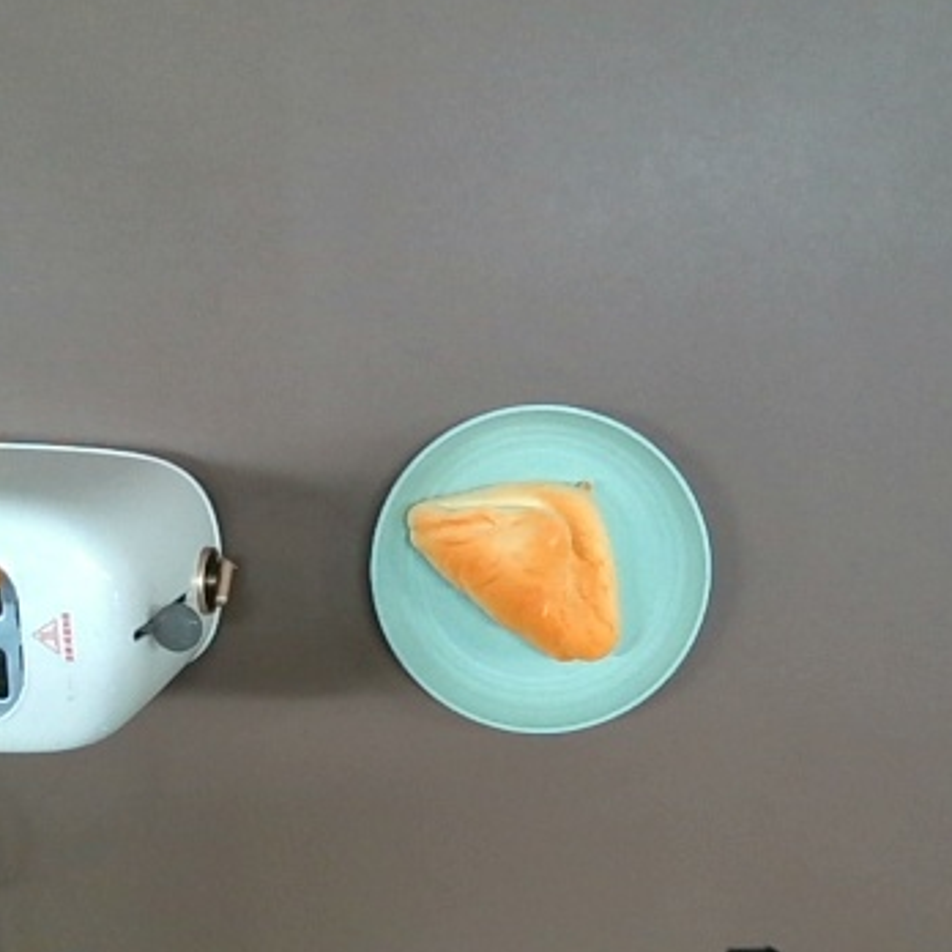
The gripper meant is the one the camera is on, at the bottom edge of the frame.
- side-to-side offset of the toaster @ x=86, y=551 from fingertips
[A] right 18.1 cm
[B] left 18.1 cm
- B
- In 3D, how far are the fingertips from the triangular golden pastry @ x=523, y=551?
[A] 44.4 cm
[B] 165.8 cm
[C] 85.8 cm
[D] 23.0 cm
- A
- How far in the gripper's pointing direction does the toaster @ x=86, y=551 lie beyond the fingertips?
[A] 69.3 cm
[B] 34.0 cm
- B
